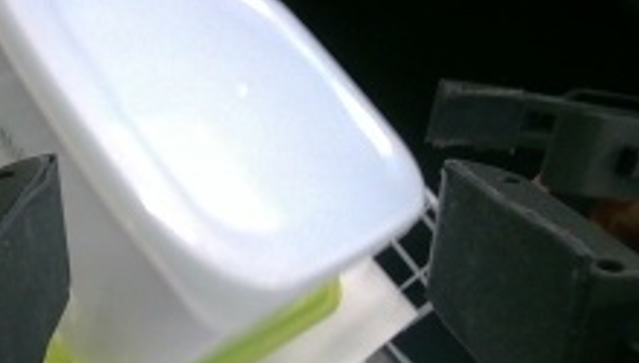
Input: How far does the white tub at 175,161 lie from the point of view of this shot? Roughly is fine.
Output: 15 centimetres
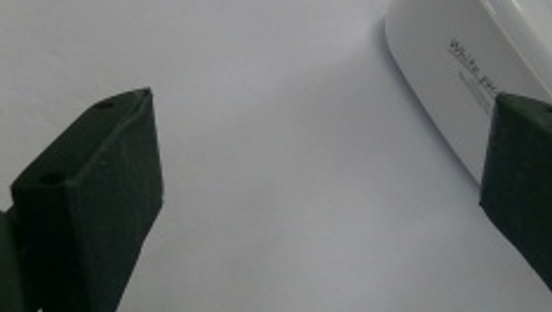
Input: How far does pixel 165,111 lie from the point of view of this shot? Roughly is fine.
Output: 17 centimetres
